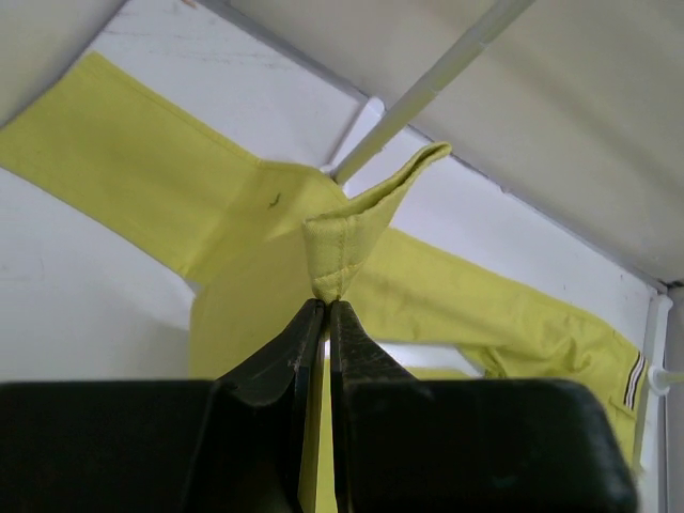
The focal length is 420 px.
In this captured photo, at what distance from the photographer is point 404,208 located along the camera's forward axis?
0.661 metres

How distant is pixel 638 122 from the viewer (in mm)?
598

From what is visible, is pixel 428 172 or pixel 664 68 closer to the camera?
pixel 664 68

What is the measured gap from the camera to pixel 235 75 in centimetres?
59.7

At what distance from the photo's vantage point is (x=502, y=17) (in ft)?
1.018

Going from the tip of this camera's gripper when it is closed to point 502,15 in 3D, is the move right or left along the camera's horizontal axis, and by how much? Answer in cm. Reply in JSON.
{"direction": "right", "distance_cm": 12.4}

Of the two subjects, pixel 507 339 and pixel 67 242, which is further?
pixel 507 339

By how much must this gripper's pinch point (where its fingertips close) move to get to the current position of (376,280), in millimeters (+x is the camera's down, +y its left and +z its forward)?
(9, -50, 430)

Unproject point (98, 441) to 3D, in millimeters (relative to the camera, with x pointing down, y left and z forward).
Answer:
(13, 18, 31)

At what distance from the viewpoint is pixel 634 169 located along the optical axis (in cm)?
66.9

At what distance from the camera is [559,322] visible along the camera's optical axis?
706 mm

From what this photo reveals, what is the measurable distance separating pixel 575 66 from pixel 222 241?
0.519 meters

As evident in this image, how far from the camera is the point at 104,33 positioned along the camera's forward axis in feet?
1.750

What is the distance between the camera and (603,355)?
2.360 feet

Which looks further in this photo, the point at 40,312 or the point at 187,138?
the point at 187,138

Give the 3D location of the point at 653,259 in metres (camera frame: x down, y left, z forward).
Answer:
(-0.007, -0.637, 0.855)

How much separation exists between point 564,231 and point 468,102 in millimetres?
343

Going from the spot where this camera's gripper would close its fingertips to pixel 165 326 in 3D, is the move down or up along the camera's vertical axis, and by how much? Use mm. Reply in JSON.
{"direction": "down", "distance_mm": 56}

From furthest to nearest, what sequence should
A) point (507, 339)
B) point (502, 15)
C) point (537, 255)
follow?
point (537, 255) → point (507, 339) → point (502, 15)

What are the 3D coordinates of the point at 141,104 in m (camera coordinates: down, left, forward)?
(-0.201, 0.258, 0.526)

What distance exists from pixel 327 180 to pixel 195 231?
0.183 meters

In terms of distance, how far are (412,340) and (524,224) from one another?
1.131 ft

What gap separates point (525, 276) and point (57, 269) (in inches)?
27.08

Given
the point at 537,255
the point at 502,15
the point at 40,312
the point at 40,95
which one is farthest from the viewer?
the point at 537,255

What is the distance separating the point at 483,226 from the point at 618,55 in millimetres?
301

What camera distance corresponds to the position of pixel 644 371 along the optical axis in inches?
30.30

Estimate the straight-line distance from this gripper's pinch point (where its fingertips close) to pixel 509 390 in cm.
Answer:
11.8
